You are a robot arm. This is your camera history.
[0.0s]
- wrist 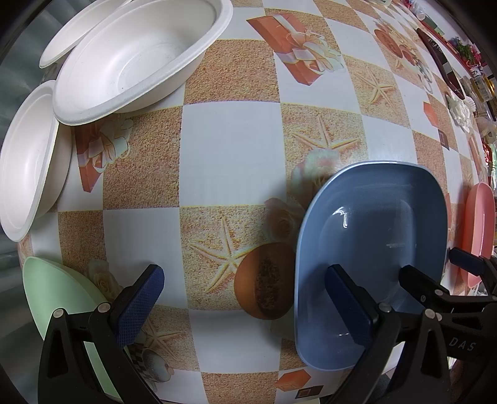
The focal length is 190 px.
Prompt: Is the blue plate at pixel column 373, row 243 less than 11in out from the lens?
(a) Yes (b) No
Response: a

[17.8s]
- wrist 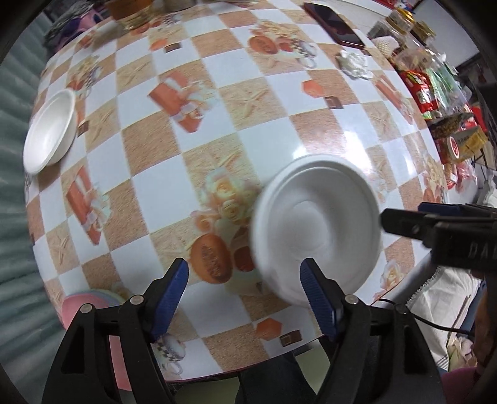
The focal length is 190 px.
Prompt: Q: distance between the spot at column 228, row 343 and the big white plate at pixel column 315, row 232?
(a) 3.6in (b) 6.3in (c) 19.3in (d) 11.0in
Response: b

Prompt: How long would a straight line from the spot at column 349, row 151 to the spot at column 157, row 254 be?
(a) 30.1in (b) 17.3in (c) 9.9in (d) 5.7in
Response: c

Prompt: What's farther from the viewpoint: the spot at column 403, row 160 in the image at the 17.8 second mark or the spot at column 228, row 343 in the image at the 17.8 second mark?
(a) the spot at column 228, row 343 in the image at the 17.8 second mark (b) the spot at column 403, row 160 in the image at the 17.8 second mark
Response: b

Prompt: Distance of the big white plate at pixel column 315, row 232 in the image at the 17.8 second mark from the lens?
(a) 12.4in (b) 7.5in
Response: b

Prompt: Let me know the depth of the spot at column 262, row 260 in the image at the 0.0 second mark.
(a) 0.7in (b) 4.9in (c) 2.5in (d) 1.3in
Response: b

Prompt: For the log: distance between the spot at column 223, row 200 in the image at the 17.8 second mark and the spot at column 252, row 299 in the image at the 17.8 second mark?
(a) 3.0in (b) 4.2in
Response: b

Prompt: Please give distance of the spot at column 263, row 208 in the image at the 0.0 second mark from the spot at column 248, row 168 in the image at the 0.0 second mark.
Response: 1.1in

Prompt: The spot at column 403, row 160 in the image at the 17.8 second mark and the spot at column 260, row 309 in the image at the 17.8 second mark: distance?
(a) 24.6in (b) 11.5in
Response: b

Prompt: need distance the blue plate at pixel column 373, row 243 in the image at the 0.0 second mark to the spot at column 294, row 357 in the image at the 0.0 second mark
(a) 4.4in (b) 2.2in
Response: a

